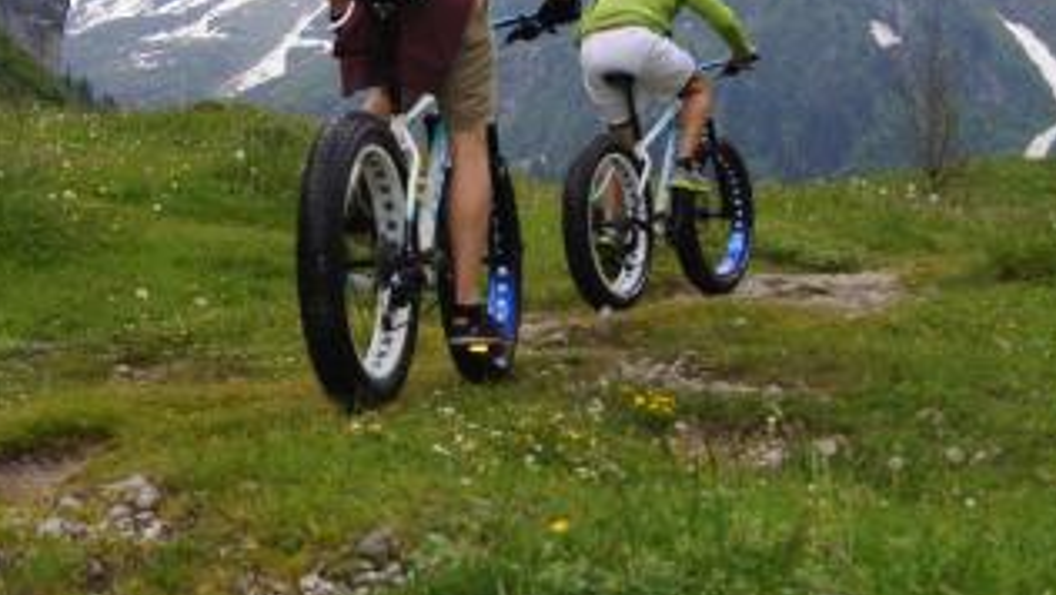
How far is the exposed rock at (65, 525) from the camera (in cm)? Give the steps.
Opposite edges: (38, 524), (88, 533)
Physical size ≈ 23.5 cm
Size in the image = √((88 − 38)² + (533 − 524)²) = 51 px
Focal length ≈ 1610 px
Distance from the camera = focal length × physical size ÷ size in the image = 1610 × 23.5 ÷ 51 = 741.9 cm
